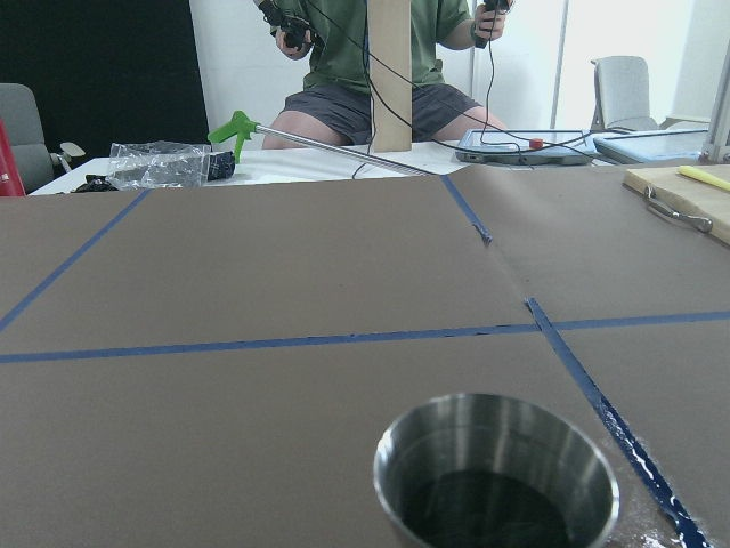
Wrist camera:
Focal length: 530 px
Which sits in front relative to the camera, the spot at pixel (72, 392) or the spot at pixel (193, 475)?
the spot at pixel (193, 475)
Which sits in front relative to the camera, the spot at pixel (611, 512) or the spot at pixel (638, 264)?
the spot at pixel (611, 512)
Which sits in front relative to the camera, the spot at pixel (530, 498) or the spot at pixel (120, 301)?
the spot at pixel (530, 498)
